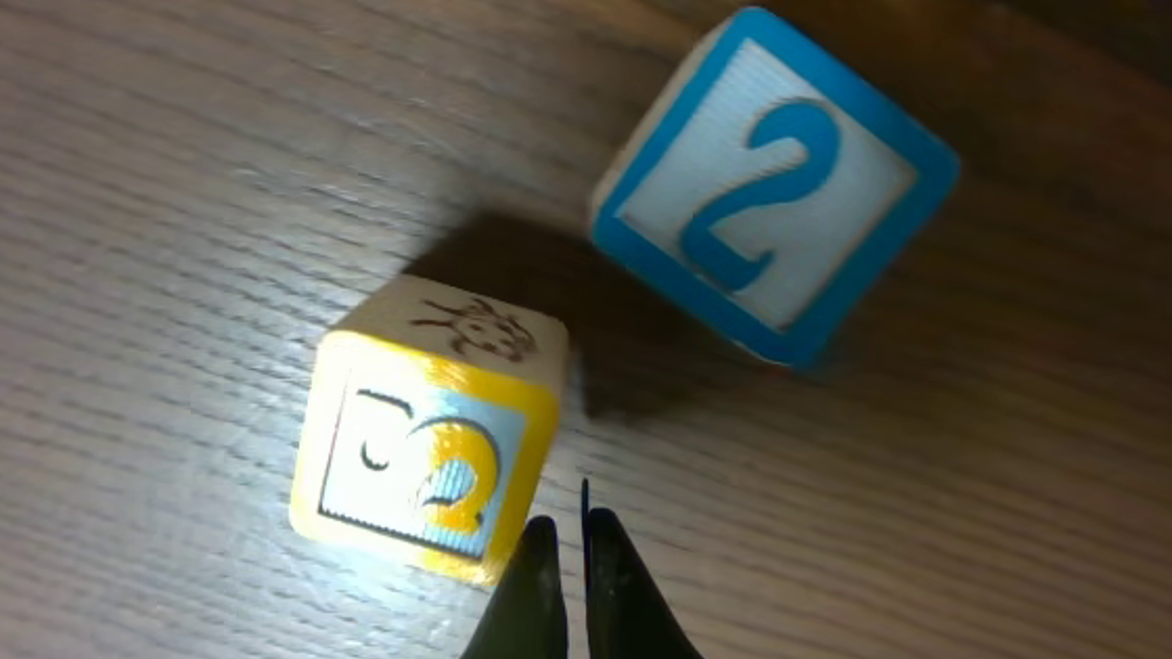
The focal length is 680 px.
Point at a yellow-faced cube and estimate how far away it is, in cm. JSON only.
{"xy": [430, 421], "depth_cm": 8.2}
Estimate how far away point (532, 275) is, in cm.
10.7
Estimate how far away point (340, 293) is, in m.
0.110
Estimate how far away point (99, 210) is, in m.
0.109
